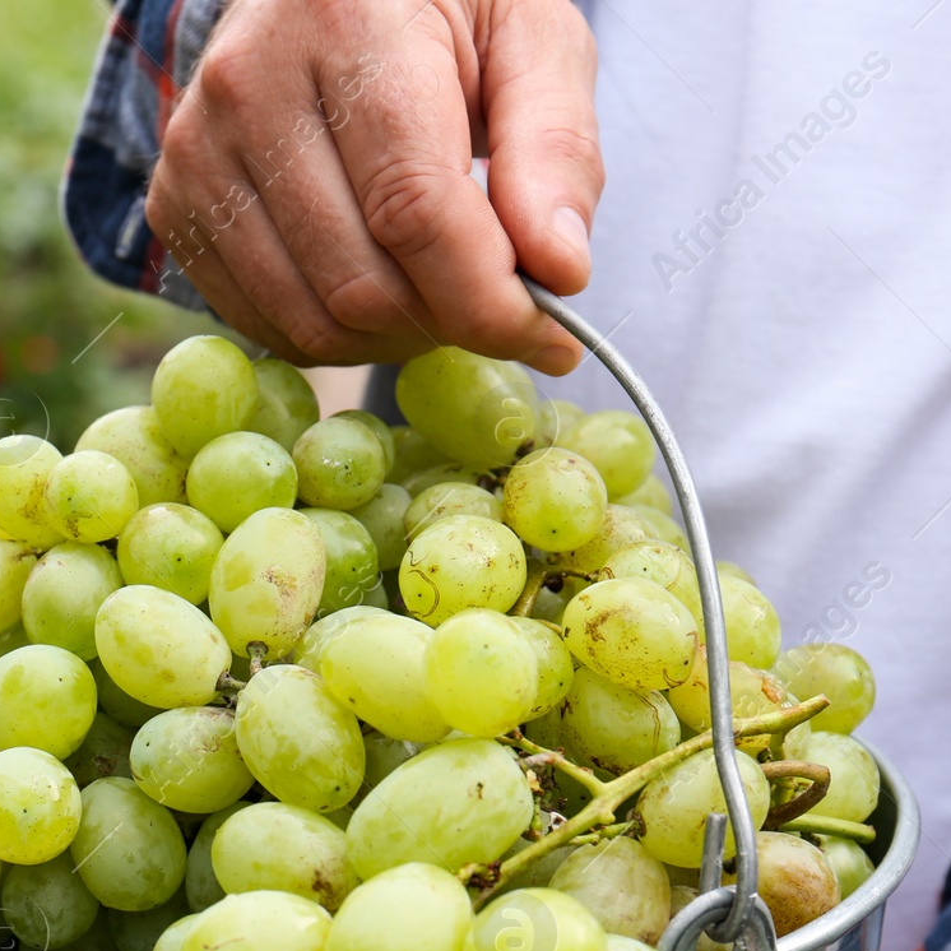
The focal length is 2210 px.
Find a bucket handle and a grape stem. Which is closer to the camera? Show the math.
Bucket handle: at (713, 901), depth ≈ 41.1 cm
Grape stem: at (635, 788), depth ≈ 45.3 cm
Depths: 41.1 < 45.3
Closer: bucket handle
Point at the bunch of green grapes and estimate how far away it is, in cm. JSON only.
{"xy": [328, 737], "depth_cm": 44.9}
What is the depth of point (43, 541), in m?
0.508
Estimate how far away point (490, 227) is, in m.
0.485
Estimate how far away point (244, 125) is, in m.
0.526
